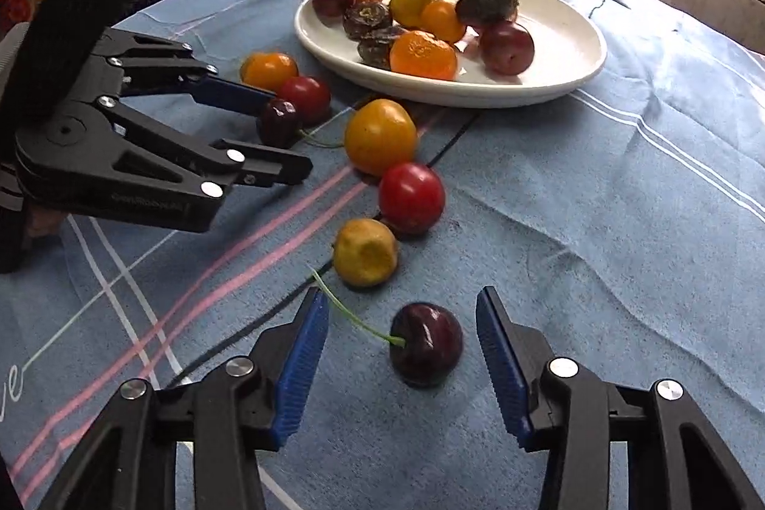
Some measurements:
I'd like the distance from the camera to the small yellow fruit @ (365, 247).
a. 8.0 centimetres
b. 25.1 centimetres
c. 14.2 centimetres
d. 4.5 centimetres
c.
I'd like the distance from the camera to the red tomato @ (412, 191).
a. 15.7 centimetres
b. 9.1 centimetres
a.
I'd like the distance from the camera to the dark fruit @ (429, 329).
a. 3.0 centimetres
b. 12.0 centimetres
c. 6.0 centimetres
b.
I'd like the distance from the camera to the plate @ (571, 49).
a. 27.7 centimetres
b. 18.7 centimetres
a.
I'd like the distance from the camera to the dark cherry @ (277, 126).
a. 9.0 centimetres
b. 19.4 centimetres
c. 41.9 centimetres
b.
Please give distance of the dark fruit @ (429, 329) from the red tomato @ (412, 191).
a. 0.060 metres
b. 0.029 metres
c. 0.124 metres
a.
